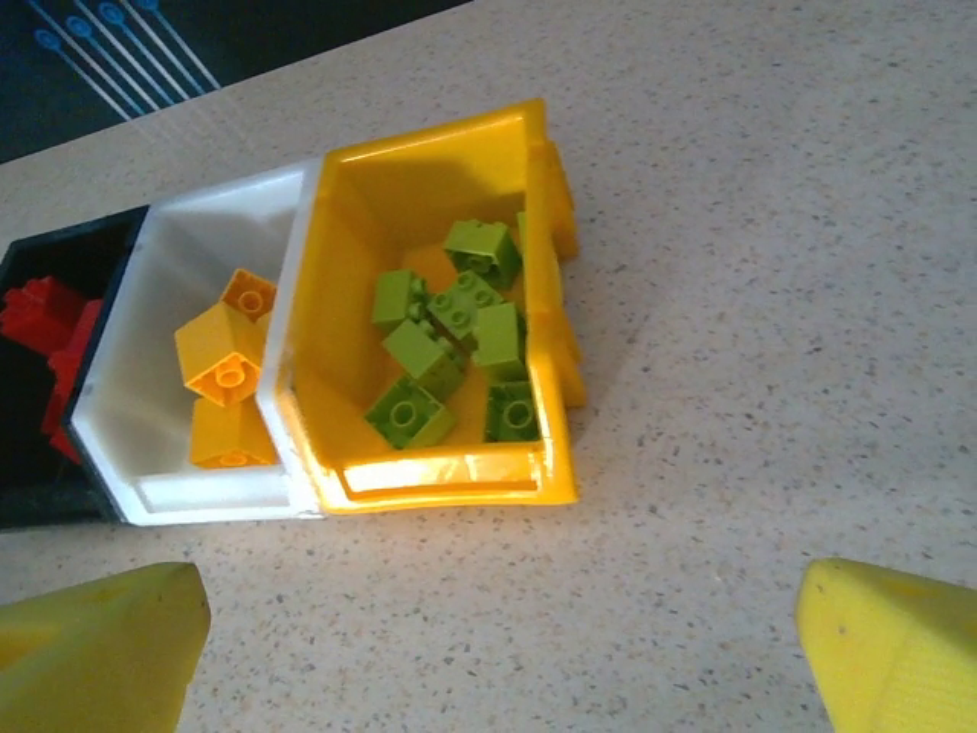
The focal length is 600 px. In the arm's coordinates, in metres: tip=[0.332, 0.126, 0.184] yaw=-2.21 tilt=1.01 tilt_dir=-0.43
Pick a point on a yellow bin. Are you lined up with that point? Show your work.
Yellow bin: at (444, 486)
Going straight down, the gripper lands at: (642, 664)
Error right in the image ≈ -0.070 m
Error up in the image ≈ 0.069 m
Image right, in the arm's axes = (cos(yaw), sin(yaw)) = (cos(-2.21), sin(-2.21)) = (-0.597, -0.803)
Image up, in the arm's axes = (-sin(yaw), cos(yaw)) = (0.803, -0.597)
Move = error right × image right + error up × image up = -0.070 × (-0.597, -0.803) + 0.069 × (0.803, -0.597) = (0.097, 0.015) m
Target = tip + move = (0.332, 0.126) + (0.097, 0.015) = (0.429, 0.141) m
Distance to move = √(0.097² + 0.015²) = 0.098 m
Lined up (within 0.02 m)? 0.098 ≥ 0.02, so no
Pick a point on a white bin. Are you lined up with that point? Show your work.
White bin: at (135, 327)
Going straight down, the gripper lands at: (642, 664)
Error right in the image ≈ -0.238 m
Error up in the image ≈ 0.164 m
Image right, in the arm's axes = (cos(yaw), sin(yaw)) = (cos(-2.21), sin(-2.21)) = (-0.597, -0.803)
Image up, in the arm's axes = (-sin(yaw), cos(yaw)) = (0.803, -0.597)
Move = error right × image right + error up × image up = -0.238 × (-0.597, -0.803) + 0.164 × (0.803, -0.597) = (0.274, 0.093) m
Target = tip + move = (0.332, 0.126) + (0.274, 0.093) = (0.606, 0.219) m
Distance to move = √(0.274² + 0.093²) = 0.289 m
Lined up (within 0.02 m)? 0.289 ≥ 0.02, so no
